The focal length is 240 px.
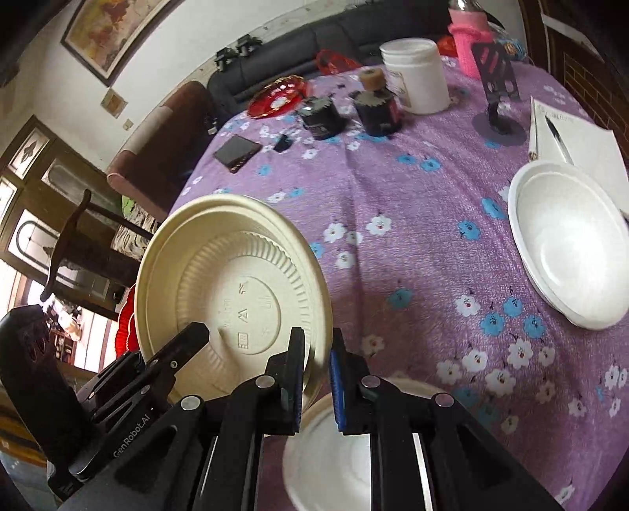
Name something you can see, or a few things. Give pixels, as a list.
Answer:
- white bowl (570, 244)

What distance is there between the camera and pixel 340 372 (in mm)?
87

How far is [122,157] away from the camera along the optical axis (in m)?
0.92

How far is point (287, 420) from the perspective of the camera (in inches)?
2.62

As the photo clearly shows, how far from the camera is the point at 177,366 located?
133 millimetres

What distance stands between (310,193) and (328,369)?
23.9cm

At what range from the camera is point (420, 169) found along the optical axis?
0.24m

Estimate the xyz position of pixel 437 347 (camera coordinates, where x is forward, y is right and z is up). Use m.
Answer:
(0.167, 0.101, -0.061)

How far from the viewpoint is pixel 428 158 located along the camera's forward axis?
0.773 ft

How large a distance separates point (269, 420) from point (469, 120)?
0.39 metres

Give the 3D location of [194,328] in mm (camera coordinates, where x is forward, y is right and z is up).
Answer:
(153, -82, -40)

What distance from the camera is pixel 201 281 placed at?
17.5 centimetres

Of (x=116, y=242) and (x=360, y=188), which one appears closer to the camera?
(x=360, y=188)

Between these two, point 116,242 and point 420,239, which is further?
point 116,242

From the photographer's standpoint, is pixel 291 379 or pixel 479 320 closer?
pixel 291 379

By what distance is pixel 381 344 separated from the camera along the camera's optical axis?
0.619ft

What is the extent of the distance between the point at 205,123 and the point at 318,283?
177.7cm

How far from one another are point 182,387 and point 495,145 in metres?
0.41
